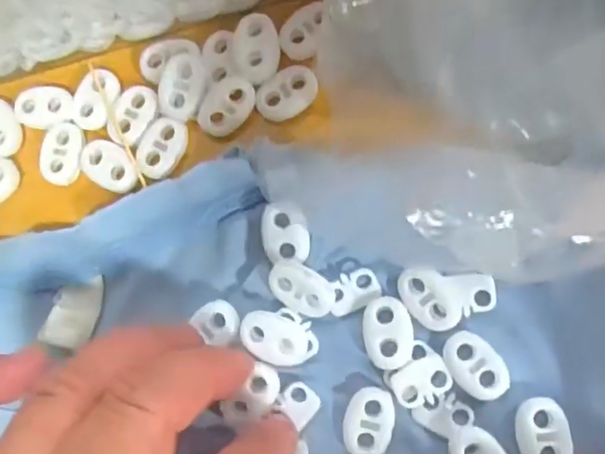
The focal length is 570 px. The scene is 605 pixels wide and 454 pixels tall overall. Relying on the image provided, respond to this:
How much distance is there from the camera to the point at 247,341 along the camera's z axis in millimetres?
181

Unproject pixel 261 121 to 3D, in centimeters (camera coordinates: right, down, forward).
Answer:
(-1.4, -3.7, 19.7)

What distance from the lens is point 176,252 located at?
19.6cm

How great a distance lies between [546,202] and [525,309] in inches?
1.33

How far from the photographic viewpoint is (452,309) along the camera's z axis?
6.89 inches

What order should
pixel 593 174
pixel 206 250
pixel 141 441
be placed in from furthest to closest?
pixel 206 250 > pixel 593 174 > pixel 141 441

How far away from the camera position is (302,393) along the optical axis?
18.5 centimetres

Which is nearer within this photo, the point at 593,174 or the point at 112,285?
the point at 593,174

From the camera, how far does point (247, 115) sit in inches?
7.69

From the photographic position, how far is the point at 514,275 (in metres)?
0.18

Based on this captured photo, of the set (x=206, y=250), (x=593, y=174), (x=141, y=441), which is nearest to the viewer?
(x=141, y=441)

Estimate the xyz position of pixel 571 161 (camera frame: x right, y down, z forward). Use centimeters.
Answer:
(8.1, -2.0, 17.3)

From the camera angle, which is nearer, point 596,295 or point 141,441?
point 141,441

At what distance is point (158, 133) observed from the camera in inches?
7.76

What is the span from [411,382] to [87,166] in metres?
0.13

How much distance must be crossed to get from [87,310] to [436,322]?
0.12 meters

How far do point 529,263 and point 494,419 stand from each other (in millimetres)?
50

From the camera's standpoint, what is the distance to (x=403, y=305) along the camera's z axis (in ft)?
0.59

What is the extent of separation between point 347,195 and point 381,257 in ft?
0.07

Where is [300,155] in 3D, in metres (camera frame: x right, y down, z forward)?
(-0.001, -0.022, 0.180)

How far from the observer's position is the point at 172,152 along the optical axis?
0.643 feet

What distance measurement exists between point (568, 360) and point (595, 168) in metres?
0.06

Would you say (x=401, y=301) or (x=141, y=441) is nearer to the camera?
(x=141, y=441)
